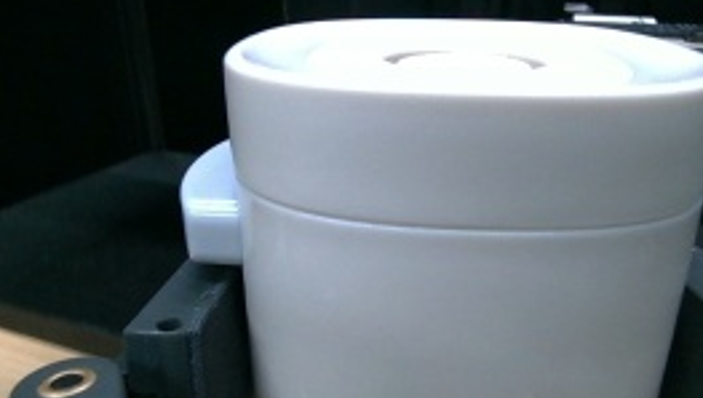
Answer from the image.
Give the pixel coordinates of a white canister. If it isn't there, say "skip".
[469, 263]
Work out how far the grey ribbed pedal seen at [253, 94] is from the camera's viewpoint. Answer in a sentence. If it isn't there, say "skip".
skip
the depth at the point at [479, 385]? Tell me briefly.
Estimated at 6.4 centimetres.
